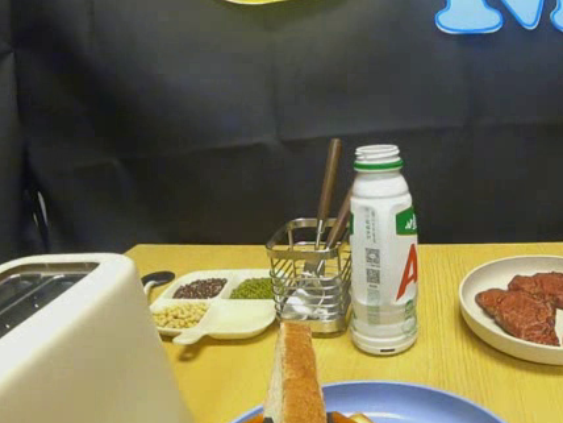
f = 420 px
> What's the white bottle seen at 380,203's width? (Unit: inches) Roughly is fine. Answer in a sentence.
A gripper closing on the white bottle seen at 380,203 needs an opening of about 2 inches.
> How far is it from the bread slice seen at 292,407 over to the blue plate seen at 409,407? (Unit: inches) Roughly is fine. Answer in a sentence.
Measured point to point, the bread slice seen at 292,407 and the blue plate seen at 409,407 are 7 inches apart.
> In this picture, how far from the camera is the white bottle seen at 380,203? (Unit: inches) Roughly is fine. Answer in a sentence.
Looking through the camera, the white bottle seen at 380,203 is about 13 inches away.
